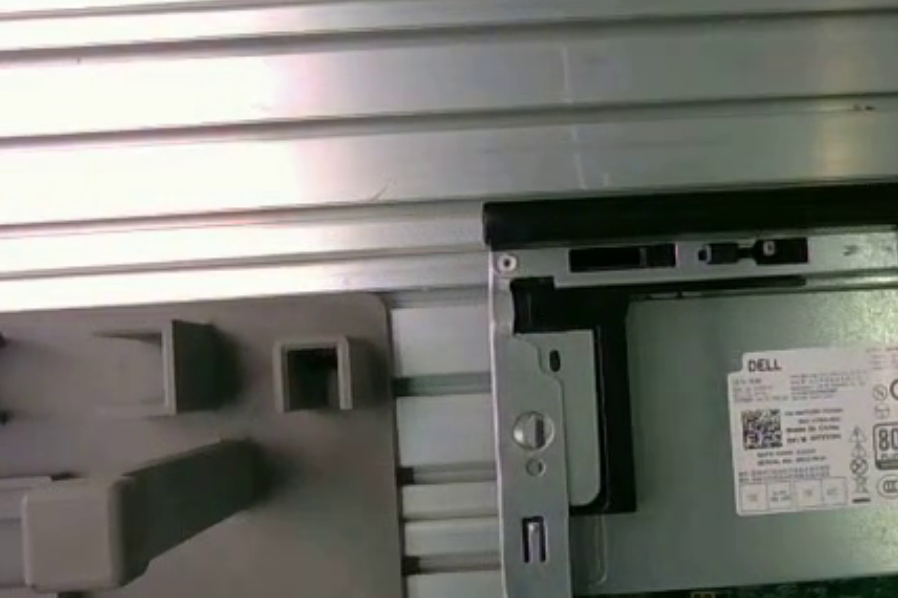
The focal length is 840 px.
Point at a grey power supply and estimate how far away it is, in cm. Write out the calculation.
Position in the image: (825, 431)
Endpoints: (809, 284), (829, 577)
Span in the image = √((829 − 809)² + (577 − 284)²) = 294 px
Physical span ≈ 7.7 cm
Depth = focal length × physical span / span in the image = 840 × 7.7 / 294 = 22.0 cm
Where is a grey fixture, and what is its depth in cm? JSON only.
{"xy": [135, 517], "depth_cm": 23.7}
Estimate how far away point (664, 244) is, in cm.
20.8
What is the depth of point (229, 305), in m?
0.37
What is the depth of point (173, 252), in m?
0.37
